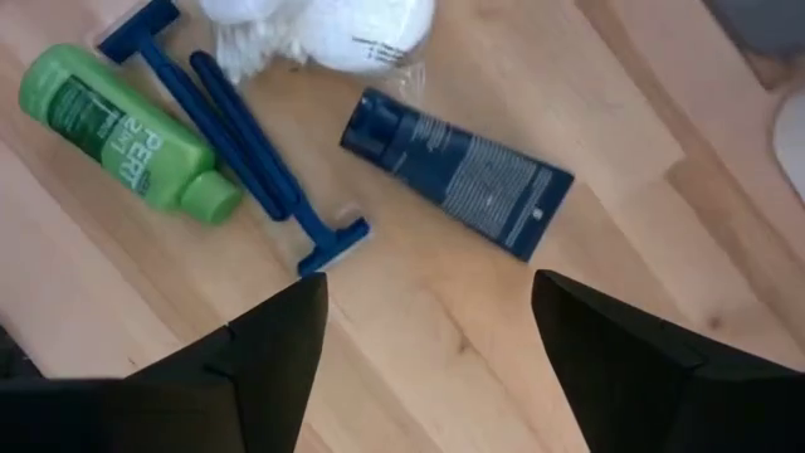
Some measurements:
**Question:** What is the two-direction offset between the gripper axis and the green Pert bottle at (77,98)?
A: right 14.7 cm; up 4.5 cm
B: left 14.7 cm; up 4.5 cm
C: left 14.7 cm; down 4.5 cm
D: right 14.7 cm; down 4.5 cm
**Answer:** B: left 14.7 cm; up 4.5 cm

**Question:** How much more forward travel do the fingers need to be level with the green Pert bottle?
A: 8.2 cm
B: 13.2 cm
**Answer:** A: 8.2 cm

